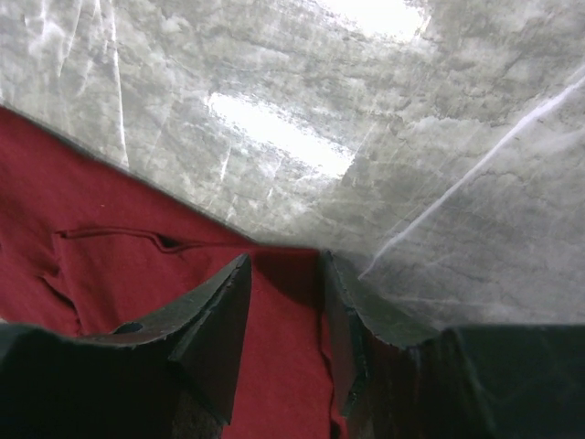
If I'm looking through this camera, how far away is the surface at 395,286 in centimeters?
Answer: The z-distance from the camera to the surface at 395,286 is 14 cm.
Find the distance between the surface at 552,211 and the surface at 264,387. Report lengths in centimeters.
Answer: The surface at 264,387 lies at a distance from the surface at 552,211 of about 15 cm.
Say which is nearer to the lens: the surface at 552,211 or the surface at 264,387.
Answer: Looking at the surface at 552,211 and the surface at 264,387, the camera sits closer to the surface at 552,211.
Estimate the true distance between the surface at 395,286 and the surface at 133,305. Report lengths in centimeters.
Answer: Straight-line distance, the surface at 395,286 to the surface at 133,305: 16 cm.
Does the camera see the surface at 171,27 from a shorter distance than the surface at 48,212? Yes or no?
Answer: Yes.
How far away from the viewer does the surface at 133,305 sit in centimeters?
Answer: The z-distance from the camera to the surface at 133,305 is 22 cm.
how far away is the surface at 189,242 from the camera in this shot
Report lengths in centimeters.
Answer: The z-distance from the camera to the surface at 189,242 is 18 cm.
